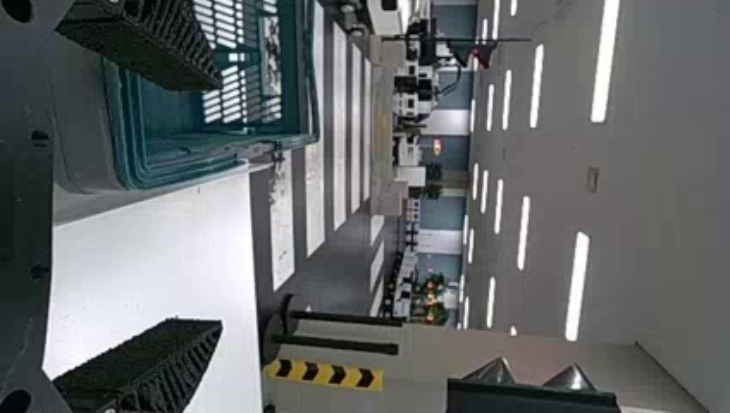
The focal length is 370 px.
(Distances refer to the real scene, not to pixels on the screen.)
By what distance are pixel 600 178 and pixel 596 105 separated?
73.3cm

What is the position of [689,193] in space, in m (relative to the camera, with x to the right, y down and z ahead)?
(2.089, -0.072, 2.383)

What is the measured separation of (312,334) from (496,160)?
286.14 inches

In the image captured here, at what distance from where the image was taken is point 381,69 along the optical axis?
22.731 ft

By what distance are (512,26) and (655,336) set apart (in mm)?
7150

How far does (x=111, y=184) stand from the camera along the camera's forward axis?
6.96 inches

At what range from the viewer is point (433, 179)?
11.855 metres

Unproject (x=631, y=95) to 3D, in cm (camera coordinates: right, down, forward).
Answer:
(224.6, -92.6, 312.7)

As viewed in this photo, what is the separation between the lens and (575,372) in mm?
1791

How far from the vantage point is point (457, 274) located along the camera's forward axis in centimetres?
1167.6

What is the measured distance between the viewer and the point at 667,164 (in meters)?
2.613

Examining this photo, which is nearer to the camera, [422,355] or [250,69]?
[250,69]

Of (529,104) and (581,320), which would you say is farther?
(529,104)

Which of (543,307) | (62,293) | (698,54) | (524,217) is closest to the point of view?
(62,293)

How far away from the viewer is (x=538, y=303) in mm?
5311

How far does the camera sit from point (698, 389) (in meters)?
2.233

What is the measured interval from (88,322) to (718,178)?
295.4 centimetres

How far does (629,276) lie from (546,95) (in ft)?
10.736

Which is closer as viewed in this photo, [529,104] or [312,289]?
[312,289]

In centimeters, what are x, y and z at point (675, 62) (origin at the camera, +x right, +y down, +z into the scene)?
(215.8, -98.9, 257.2)

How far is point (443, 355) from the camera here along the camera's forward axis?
272.0 centimetres

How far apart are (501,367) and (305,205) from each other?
1980mm

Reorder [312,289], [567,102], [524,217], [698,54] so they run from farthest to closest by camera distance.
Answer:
[524,217] → [567,102] → [312,289] → [698,54]
